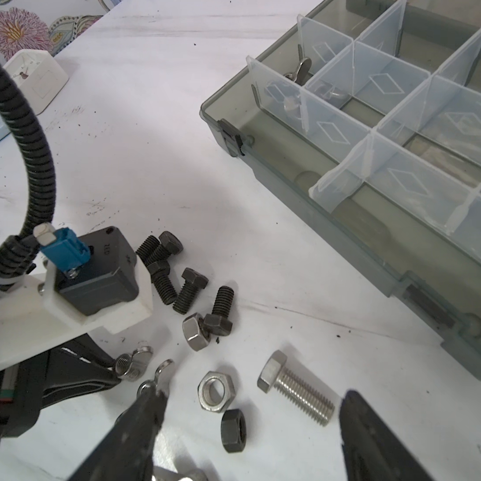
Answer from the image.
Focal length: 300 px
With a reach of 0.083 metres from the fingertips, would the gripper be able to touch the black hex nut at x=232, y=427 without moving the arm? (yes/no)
No.
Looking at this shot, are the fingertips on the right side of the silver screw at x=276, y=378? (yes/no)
No.
